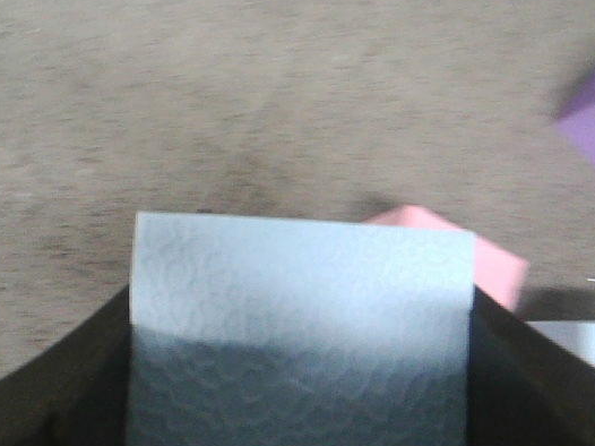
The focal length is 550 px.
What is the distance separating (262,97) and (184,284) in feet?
0.756

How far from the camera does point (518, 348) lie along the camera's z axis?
87mm

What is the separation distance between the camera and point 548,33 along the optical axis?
1.194 feet

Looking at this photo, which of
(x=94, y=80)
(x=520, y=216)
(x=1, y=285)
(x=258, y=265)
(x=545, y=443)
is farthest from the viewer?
(x=520, y=216)

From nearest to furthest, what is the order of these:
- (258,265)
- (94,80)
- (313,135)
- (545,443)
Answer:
1. (545,443)
2. (258,265)
3. (94,80)
4. (313,135)

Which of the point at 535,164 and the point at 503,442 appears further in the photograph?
the point at 535,164

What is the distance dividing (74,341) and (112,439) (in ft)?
0.053

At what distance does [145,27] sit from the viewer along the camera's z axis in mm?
302

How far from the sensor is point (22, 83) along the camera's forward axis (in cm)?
28.2

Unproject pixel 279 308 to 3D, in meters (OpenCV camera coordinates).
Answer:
(-0.003, 0.015, 0.097)

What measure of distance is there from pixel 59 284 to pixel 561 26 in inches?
13.67

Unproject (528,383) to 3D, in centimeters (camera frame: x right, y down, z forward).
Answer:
(3.2, 2.2, 7.9)

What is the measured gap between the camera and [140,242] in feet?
0.316

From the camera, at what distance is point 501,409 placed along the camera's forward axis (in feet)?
0.284

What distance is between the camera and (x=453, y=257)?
0.330 feet

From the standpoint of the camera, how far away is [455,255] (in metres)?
0.101

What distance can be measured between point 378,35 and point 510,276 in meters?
0.165

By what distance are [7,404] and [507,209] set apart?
0.313m

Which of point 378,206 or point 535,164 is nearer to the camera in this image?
point 378,206

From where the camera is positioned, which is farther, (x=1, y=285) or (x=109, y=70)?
(x=109, y=70)

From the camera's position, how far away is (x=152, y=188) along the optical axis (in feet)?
0.950

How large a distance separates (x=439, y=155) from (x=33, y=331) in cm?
23.8

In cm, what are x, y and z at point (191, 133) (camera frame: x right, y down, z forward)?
(-5.8, -4.9, 29.9)
